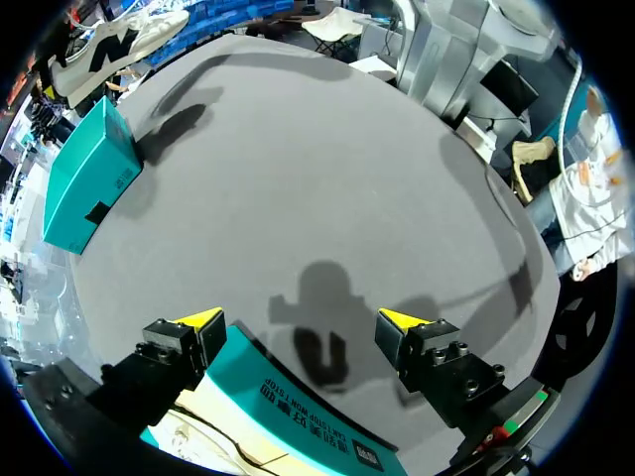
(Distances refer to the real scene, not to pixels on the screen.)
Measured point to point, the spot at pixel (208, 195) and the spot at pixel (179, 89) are 478 millimetres apart.
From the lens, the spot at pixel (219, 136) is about 365 millimetres away.
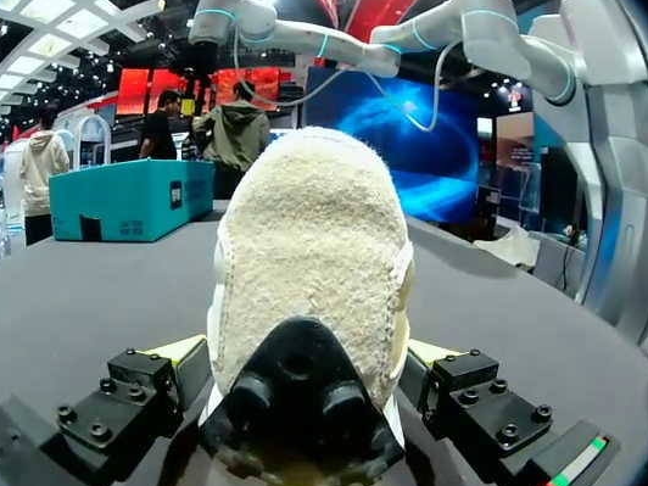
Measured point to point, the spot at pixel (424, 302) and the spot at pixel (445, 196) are 2666 millimetres apart.
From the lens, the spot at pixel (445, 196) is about 2541 millimetres away.
